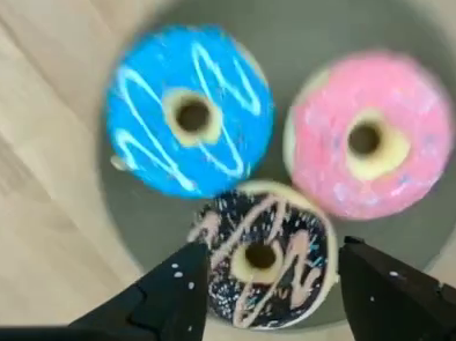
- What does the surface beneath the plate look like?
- Light, wood-look surface
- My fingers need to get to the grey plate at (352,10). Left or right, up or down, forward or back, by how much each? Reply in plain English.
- The fingertips will meet the grey plate at (352,10) after a gripper-frame move of 4.6 cm to the right, 7.2 cm up and 10.5 cm forward.
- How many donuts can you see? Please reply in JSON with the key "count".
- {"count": 3}
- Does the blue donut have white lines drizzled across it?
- Yes, it does.
